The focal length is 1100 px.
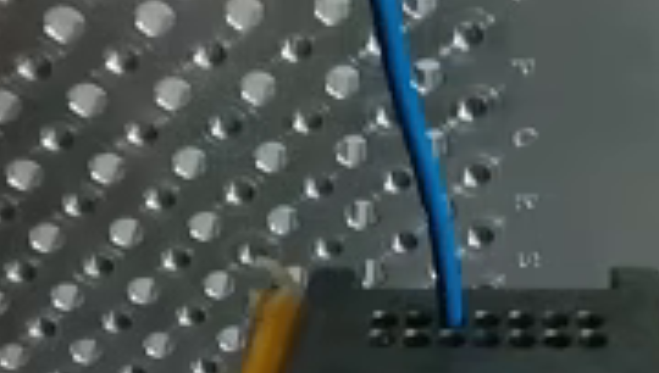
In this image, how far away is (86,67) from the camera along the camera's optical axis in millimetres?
262

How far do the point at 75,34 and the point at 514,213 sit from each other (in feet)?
0.37

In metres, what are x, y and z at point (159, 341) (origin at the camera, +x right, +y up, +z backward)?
(-0.047, -0.043, -0.315)

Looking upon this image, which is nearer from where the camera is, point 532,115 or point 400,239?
point 532,115

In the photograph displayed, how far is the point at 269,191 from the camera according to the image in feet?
0.92

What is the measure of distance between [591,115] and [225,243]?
0.10 m

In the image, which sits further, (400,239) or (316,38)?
(400,239)

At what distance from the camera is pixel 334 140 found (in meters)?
0.27

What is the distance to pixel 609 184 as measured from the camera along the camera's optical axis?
0.27 meters

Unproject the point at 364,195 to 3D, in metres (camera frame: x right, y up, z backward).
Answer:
(0.009, -0.002, -0.278)

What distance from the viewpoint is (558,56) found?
0.25 m

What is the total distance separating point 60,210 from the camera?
287 mm

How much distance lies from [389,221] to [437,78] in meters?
0.04

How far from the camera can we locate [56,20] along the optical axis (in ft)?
0.84

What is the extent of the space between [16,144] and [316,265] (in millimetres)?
79

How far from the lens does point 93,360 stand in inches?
12.48

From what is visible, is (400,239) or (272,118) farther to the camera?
(400,239)

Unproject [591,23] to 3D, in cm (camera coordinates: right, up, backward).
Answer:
(6.0, 3.7, -24.6)

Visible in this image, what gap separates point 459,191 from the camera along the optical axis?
276mm

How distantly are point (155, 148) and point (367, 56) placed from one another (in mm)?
58

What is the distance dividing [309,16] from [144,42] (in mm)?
38
